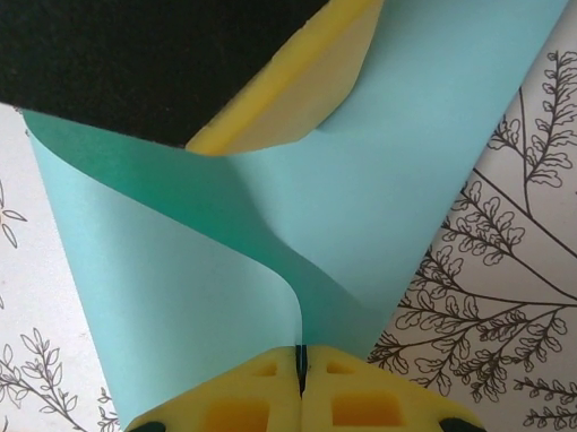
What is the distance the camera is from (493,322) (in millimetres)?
91

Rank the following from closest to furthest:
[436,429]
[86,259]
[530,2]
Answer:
[436,429], [530,2], [86,259]

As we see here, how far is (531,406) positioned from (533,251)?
0.032 metres

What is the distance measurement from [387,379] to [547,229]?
1.77 inches

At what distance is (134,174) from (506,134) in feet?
0.262

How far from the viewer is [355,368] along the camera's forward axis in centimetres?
7.9

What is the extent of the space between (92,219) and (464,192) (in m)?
0.082

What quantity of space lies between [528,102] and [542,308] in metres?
0.042

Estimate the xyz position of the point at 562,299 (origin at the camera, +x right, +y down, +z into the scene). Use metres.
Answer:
(0.055, 0.017, 0.088)

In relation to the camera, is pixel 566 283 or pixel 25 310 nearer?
pixel 566 283

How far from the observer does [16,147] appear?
0.366 feet

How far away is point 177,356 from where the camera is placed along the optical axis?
0.102m

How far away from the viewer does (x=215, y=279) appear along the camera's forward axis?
0.099m

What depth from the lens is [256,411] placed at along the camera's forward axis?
73mm

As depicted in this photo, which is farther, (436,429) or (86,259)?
(86,259)

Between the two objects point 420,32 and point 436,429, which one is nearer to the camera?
point 436,429

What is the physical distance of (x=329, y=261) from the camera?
0.311 ft

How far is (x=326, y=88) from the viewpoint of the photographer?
0.073 metres

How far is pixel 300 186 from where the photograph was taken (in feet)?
0.308

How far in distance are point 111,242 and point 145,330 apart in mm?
22

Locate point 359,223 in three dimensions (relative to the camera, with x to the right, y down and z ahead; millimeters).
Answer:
(15, 1, 93)

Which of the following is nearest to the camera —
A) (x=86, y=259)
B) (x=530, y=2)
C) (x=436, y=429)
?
(x=436, y=429)

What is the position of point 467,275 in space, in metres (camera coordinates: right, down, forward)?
(0.037, 0.012, 0.092)
